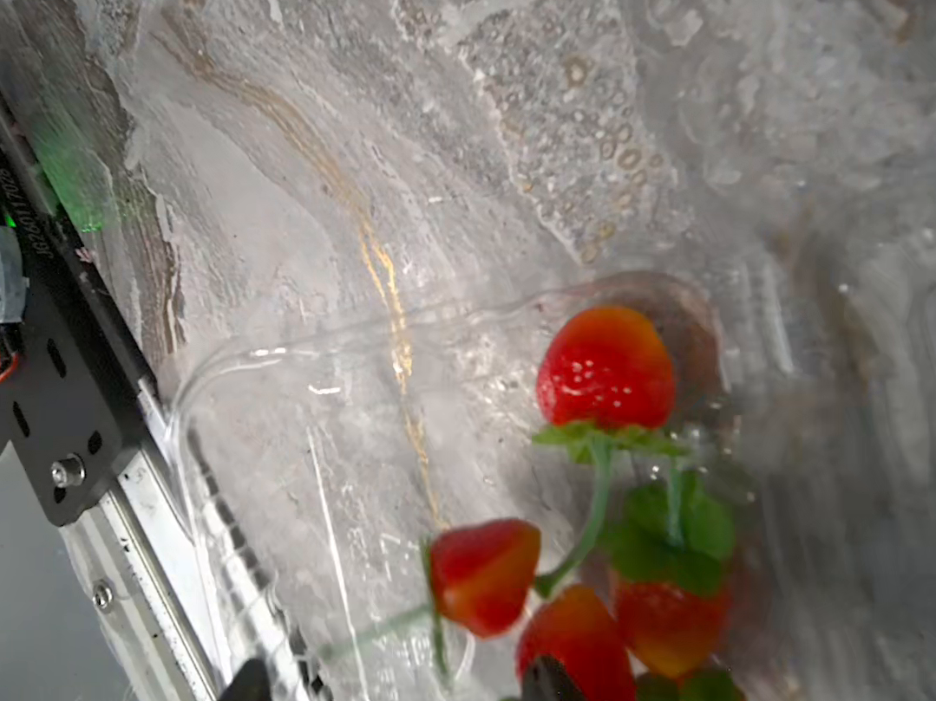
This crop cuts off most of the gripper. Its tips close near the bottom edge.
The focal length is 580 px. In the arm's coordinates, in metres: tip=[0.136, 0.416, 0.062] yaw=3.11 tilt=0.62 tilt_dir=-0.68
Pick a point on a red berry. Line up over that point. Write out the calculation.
Red berry: at (586, 635)
Spot straight below the gripper: (474, 622)
Error right in the image: about 0.021 m
Error up in the image: about 0.001 m
Image right, in the arm's axes = (cos(yaw), sin(yaw)) = (cos(3.11), sin(3.11)) = (-1.000, 0.032)
Image up, in the arm's axes = (-sin(yaw), cos(yaw)) = (-0.032, -1.000)
Move = error right * image right + error up * image up = 0.021 * (-1.000, 0.032) + 0.001 * (-0.032, -1.000) = (-0.021, 0.000) m
New position = tip + move = (0.136, 0.416) + (-0.021, 0.000) = (0.115, 0.416) m
Length of the move = sqrt((-0.021)^2 + 0.000^2) = 0.021 m
Lined up to begin with (within 0.02 m)? 0.021 >= 0.02, so no
